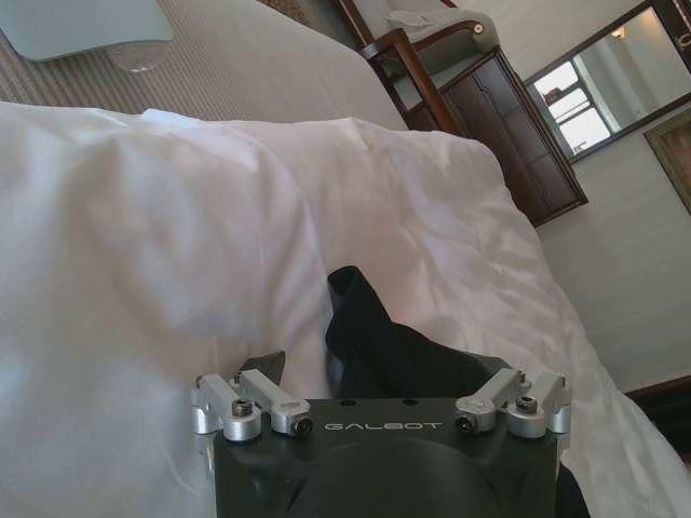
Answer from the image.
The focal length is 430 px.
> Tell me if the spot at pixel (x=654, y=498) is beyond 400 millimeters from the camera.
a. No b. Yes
b
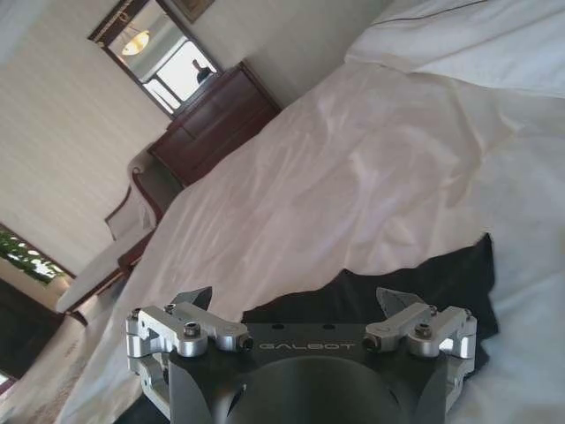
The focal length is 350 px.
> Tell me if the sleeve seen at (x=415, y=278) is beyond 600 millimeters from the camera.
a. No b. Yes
a
